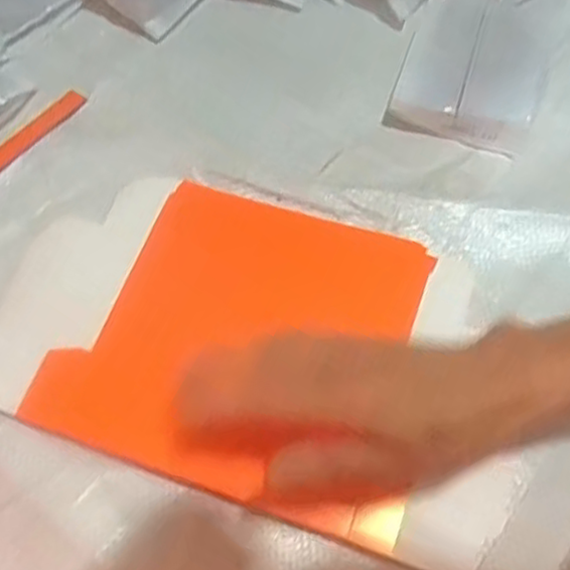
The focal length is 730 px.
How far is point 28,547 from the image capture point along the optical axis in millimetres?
379

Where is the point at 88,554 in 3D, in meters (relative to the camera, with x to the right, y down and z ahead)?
(-0.103, 0.141, 0.376)

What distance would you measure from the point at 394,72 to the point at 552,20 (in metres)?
0.119

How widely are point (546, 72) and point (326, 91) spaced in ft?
0.493

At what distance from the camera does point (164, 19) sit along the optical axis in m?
0.523

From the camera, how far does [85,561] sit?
1.227 ft

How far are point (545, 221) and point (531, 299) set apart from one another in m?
0.052

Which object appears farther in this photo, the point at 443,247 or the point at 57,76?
the point at 57,76

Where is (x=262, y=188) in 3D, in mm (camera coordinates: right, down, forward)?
(-15, -62, 471)

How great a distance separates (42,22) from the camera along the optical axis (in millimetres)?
525

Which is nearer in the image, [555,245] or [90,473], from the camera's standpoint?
[90,473]

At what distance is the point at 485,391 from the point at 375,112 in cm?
25.4

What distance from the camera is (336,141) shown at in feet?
1.617

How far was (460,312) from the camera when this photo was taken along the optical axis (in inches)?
17.30

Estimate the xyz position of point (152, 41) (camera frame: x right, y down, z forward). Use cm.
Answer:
(-9.7, -17.8, 53.4)

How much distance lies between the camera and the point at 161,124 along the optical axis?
19.40 inches

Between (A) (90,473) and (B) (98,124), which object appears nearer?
(A) (90,473)

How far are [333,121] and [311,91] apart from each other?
0.032 meters

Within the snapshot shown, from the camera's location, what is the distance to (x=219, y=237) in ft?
1.443

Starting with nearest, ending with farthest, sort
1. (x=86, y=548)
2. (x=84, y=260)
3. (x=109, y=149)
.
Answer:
(x=86, y=548) → (x=84, y=260) → (x=109, y=149)

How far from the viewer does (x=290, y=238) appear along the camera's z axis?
448mm

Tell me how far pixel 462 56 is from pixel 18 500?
0.387 metres

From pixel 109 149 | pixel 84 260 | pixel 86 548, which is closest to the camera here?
pixel 86 548
